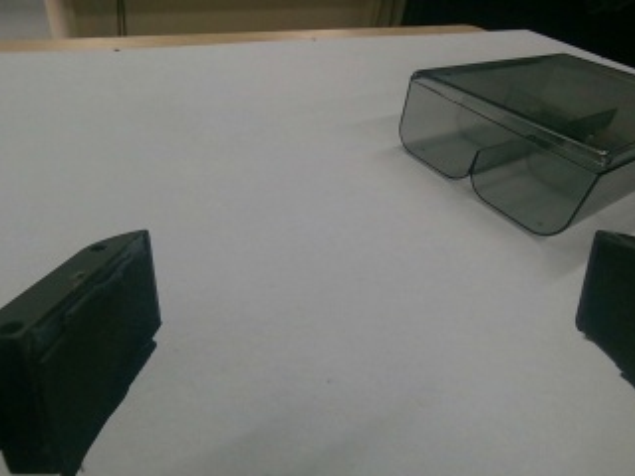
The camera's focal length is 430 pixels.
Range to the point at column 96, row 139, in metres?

That's 0.247 m.

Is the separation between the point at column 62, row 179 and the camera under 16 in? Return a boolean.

True

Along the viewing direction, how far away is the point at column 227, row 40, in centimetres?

Around 48.7 cm.

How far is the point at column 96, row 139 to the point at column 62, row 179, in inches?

Estimated: 1.7 in.

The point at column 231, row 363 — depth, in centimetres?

The point at column 231, row 363 sits about 14.5 cm away.

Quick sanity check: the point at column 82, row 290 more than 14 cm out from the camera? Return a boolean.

False

